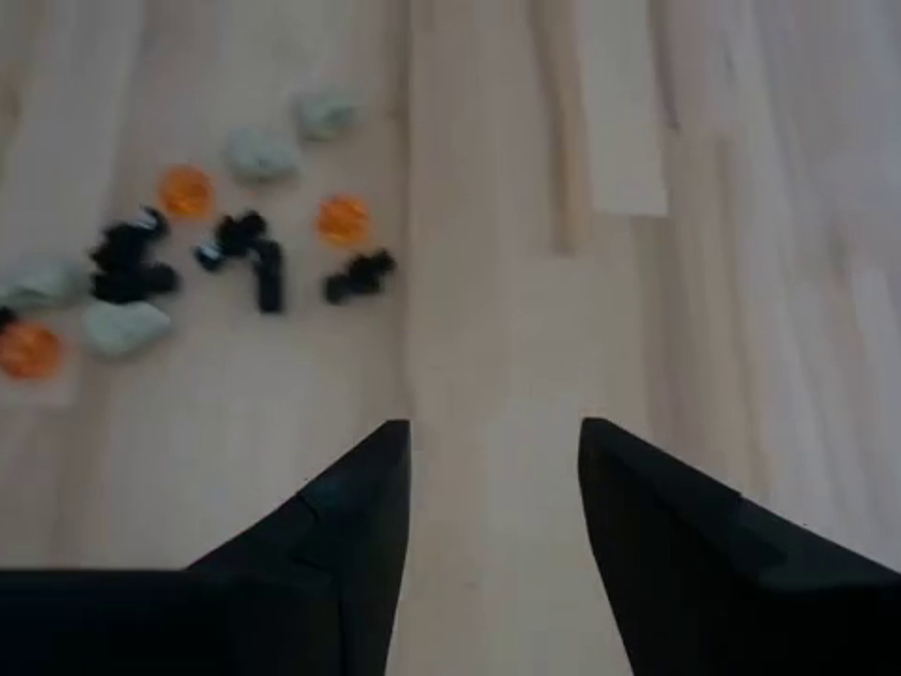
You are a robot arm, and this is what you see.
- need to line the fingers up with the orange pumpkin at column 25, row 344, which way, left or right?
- To reach the orange pumpkin at column 25, row 344, the hand has to go left.
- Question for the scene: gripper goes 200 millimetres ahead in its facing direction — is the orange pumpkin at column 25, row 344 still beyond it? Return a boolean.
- False
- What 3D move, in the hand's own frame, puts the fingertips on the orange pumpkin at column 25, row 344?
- In the end effector's own frame, reaching the orange pumpkin at column 25, row 344 takes a move of 175 millimetres to the left, 33 millimetres down and 137 millimetres forward.
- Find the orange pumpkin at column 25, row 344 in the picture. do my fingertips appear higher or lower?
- The fingertips are lower in the picture.
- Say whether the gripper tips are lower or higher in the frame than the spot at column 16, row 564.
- In the frame, the gripper tips appear higher than the spot at column 16, row 564.
